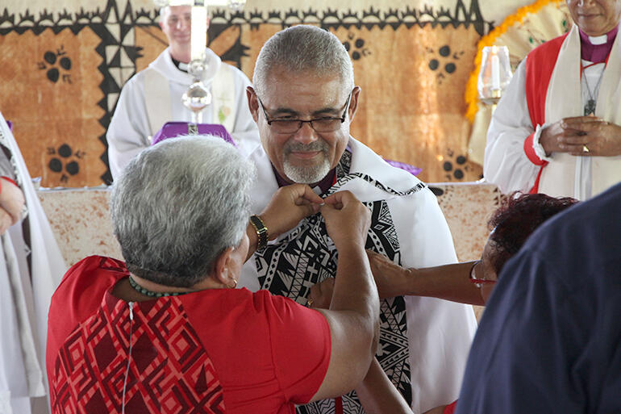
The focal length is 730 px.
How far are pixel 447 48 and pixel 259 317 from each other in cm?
635

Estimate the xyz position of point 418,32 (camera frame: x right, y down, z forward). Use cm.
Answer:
(109, -177, 740)

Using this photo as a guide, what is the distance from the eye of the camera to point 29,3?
284 inches

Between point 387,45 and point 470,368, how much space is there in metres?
6.81

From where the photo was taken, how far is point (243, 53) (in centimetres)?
726

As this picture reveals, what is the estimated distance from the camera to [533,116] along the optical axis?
387cm

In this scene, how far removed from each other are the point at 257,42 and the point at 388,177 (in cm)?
539

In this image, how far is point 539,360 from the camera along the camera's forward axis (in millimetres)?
768

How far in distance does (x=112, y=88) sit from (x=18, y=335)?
4441 mm

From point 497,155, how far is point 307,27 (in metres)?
2.04

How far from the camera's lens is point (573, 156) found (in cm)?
360

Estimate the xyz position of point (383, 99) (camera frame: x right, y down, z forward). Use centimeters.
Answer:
(74, -109, 741)

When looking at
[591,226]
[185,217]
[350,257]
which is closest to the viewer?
[591,226]

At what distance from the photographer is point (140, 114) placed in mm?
5332

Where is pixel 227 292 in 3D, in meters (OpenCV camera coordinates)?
(-0.18, 0.18, 1.56)

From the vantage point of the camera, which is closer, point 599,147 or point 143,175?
point 143,175

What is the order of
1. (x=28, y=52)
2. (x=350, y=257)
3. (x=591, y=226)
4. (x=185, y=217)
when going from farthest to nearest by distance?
(x=28, y=52), (x=350, y=257), (x=185, y=217), (x=591, y=226)

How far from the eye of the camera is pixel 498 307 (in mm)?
823

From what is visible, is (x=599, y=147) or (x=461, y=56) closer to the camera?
(x=599, y=147)

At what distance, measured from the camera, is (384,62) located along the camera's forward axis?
739cm

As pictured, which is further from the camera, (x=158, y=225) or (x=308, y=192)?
(x=308, y=192)

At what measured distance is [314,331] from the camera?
1.53 meters

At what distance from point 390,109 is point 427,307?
5.47m
